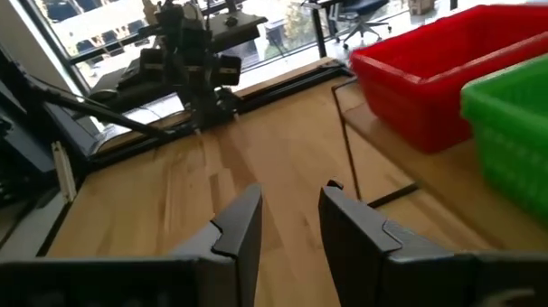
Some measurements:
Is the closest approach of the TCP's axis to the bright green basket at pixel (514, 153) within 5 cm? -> no
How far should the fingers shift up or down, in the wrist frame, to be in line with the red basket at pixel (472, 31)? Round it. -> up 6 cm
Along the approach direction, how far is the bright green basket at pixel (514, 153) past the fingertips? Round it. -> 5 cm
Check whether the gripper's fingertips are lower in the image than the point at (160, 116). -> yes
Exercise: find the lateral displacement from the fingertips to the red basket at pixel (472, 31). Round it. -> right 21 cm
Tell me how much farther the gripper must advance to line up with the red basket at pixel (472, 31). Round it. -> 23 cm
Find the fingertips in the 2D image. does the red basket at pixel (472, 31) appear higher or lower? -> higher
